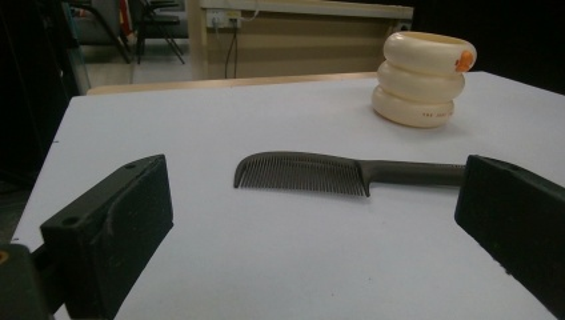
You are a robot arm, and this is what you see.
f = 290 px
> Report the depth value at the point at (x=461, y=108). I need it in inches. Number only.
17.3
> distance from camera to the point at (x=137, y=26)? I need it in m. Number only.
3.137
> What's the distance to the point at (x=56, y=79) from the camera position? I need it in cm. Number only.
114.4
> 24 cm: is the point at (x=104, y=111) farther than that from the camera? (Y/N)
Y
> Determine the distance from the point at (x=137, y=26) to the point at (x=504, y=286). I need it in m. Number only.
3.756
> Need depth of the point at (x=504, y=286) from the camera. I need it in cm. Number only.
17.0
